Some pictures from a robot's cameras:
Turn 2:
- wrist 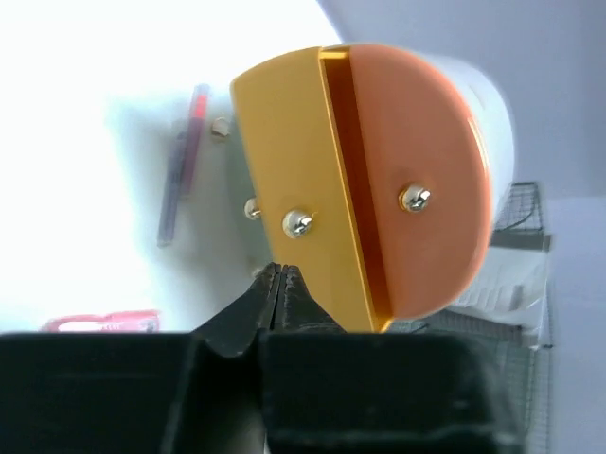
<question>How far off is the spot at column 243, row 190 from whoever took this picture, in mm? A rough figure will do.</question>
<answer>412 mm</answer>
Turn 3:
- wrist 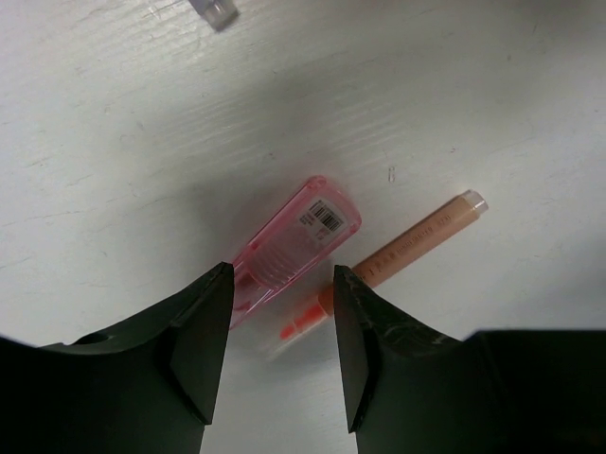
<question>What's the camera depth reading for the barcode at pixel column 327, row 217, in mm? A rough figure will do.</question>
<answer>140 mm</answer>
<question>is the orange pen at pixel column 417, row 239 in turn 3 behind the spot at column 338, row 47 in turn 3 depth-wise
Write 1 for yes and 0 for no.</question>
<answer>1</answer>
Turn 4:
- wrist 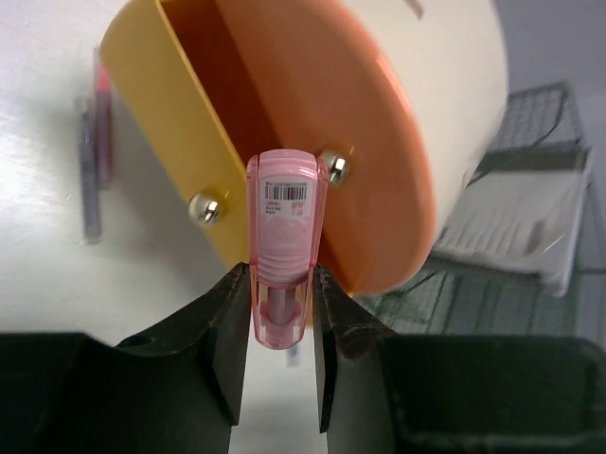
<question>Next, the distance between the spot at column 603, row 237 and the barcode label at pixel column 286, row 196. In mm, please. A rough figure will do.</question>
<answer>772 mm</answer>
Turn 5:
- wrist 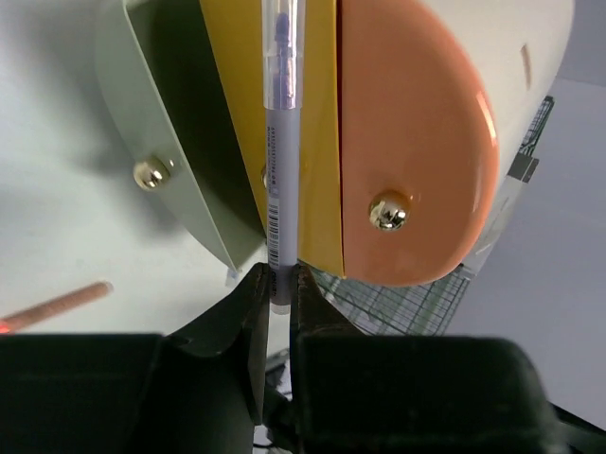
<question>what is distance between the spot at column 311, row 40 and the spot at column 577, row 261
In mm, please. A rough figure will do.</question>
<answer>785 mm</answer>
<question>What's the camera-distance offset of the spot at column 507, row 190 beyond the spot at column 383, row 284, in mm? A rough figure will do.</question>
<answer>167 mm</answer>
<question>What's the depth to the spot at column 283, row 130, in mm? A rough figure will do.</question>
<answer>123 mm</answer>
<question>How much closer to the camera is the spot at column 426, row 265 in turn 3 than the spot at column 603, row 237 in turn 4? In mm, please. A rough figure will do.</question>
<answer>488 mm</answer>
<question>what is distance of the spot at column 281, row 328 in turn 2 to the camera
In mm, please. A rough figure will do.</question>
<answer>83 mm</answer>
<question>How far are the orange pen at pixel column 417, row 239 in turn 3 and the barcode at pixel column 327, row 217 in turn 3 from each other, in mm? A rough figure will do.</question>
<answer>47 mm</answer>
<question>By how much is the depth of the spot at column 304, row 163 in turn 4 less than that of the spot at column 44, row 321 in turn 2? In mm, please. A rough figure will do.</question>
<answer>141 mm</answer>
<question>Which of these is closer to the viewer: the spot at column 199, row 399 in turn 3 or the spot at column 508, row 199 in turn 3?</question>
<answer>the spot at column 199, row 399 in turn 3</answer>
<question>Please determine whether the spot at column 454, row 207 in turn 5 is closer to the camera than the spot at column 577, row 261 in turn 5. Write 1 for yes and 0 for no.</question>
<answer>1</answer>
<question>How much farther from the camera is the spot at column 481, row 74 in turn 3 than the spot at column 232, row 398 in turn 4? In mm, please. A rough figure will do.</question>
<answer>34 mm</answer>
